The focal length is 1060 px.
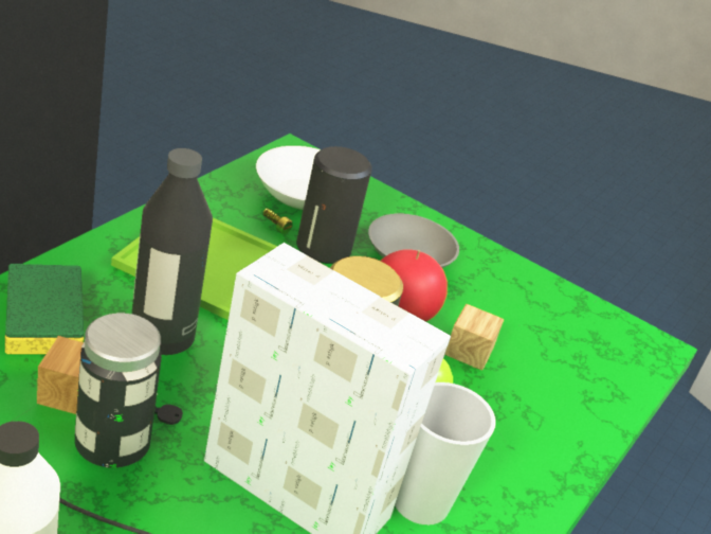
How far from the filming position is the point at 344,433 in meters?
0.822

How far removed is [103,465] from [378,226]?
496mm

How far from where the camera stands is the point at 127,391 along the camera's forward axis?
85.0 centimetres

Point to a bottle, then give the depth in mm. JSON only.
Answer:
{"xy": [174, 253], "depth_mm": 965}

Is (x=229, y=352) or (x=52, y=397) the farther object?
(x=52, y=397)

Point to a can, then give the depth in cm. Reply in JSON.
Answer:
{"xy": [333, 203], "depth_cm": 116.6}

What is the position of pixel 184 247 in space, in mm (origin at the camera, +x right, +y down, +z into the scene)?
(-156, -18, 963)

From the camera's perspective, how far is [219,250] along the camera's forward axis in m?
1.190

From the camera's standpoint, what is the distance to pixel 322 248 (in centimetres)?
120.0

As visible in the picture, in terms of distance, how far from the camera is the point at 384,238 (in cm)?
127.3

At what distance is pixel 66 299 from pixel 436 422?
1.256ft

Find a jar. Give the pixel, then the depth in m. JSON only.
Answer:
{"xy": [117, 390], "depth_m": 0.847}

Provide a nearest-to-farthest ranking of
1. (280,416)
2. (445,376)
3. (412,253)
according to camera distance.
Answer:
(280,416)
(445,376)
(412,253)

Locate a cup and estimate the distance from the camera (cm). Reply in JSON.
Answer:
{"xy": [441, 457], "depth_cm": 86.8}

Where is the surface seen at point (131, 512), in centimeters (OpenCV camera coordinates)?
(-18.5, 20.3, 87.2)

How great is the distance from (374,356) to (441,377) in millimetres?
242

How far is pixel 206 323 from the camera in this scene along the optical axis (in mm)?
1087

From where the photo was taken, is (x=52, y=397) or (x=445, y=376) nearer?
(x=52, y=397)

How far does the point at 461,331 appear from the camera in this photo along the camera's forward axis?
3.614 feet

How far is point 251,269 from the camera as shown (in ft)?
2.697

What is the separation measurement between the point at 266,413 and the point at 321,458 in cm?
5.8
